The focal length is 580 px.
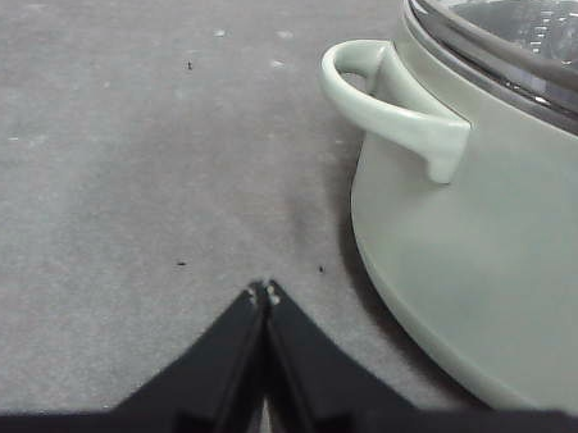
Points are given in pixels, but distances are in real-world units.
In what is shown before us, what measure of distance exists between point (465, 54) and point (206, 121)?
25.6cm

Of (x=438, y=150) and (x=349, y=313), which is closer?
(x=438, y=150)

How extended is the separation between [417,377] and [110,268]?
157 millimetres

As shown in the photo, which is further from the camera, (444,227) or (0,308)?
(0,308)

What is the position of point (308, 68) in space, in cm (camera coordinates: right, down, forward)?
(1.7, -13.1, 51.0)

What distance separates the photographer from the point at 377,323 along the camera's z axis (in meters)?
0.29

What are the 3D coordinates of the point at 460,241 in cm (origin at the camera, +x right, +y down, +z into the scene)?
(6.2, 0.9, 21.3)

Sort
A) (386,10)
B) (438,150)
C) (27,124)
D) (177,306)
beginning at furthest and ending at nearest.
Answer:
(386,10), (27,124), (177,306), (438,150)

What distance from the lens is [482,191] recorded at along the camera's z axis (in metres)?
0.20

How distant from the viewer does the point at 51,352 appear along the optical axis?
0.836 ft

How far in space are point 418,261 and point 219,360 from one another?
0.15m

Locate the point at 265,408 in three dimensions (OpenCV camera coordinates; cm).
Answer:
(-0.5, 4.2, 13.1)

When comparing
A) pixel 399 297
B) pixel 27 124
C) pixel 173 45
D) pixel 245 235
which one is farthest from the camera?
pixel 173 45

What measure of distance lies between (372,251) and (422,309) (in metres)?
0.04

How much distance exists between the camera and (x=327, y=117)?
44.4 centimetres

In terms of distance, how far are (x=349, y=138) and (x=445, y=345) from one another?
211 millimetres

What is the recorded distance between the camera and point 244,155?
1.283 ft

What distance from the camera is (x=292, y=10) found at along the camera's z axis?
0.62 metres

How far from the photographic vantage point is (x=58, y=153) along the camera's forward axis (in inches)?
14.60

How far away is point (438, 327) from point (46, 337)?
0.17 meters

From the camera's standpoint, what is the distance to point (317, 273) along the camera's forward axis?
1.016 feet

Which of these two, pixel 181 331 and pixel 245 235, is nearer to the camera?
pixel 181 331

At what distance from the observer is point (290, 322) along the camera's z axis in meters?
0.11
